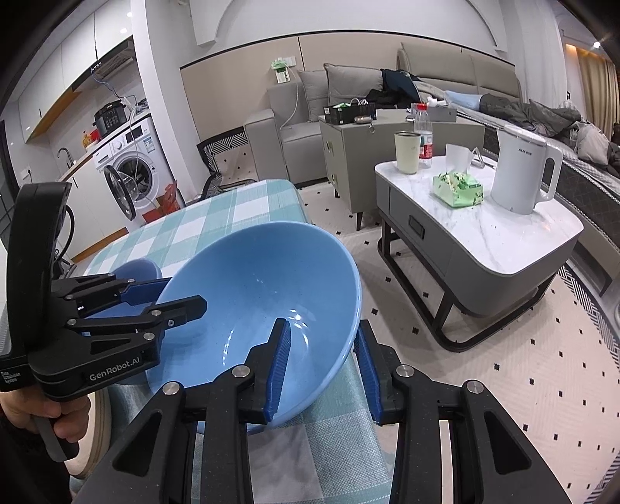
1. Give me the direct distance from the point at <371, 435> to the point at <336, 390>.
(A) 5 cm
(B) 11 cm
(A)
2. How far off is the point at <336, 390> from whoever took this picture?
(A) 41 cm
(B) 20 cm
(B)
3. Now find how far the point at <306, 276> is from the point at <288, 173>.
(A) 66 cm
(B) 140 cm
(B)
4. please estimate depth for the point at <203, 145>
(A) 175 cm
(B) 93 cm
(A)
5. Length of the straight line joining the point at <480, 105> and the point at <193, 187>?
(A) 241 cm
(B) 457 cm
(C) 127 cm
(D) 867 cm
(A)
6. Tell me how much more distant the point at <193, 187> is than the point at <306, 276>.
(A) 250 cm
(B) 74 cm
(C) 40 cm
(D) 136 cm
(D)
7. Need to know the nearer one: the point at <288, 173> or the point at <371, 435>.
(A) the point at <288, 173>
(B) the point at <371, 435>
(B)
